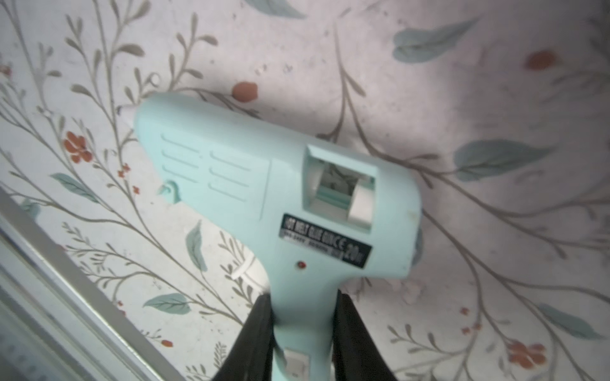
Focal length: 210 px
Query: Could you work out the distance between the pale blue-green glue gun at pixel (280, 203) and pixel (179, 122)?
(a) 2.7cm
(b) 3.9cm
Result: (b)
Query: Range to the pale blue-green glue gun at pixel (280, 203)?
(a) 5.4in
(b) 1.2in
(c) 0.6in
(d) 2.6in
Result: (d)
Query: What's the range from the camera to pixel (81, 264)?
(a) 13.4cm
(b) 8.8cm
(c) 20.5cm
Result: (a)
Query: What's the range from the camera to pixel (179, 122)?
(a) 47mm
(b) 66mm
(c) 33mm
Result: (b)
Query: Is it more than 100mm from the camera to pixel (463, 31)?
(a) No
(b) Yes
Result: (a)
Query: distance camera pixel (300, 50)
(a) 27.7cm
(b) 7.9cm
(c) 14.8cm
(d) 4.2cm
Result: (b)
